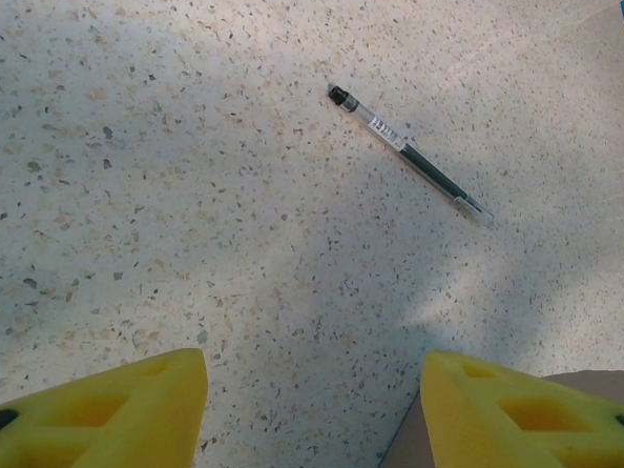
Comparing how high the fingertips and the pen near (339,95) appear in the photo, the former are lower.
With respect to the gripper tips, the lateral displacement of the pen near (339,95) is 12 mm right.
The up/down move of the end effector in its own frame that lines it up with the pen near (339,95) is 34 mm up.
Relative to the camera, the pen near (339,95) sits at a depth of 210 mm.
